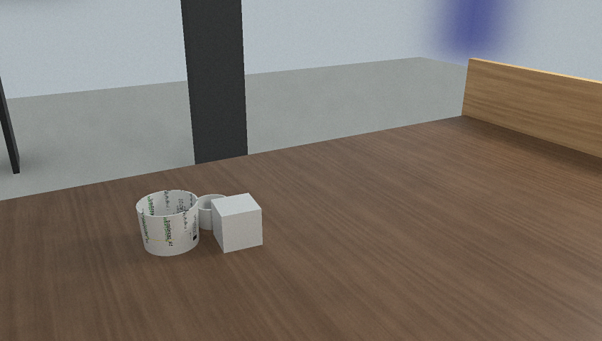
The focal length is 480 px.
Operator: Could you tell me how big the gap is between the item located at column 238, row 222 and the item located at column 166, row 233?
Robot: 1.6 cm
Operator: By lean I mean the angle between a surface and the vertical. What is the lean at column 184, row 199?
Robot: 3 deg
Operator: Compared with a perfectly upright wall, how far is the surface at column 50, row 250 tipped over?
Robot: 90 deg
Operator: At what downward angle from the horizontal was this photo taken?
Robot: 23 deg
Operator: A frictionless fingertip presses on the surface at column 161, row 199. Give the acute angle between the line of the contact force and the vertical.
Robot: 87 deg
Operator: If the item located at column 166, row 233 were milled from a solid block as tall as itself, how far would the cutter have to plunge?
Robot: 5.3 cm
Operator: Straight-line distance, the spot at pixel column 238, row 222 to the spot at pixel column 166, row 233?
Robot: 8.6 cm
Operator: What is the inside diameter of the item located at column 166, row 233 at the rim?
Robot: 7.0 cm
